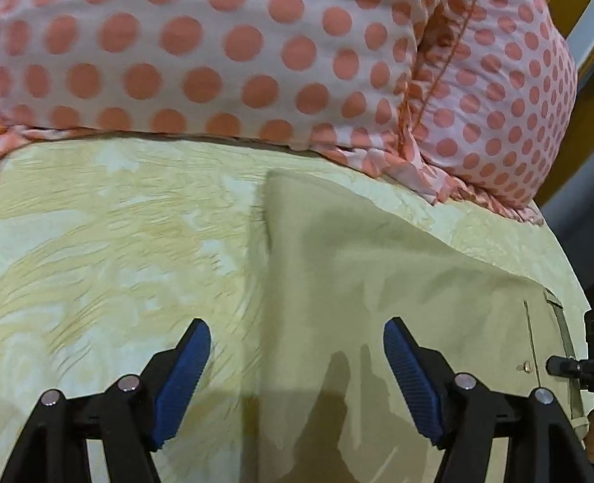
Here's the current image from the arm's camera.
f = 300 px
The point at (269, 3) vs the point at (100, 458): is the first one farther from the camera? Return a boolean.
true
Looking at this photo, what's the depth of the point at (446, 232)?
29.3 centimeters
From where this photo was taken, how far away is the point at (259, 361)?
13.9 centimeters
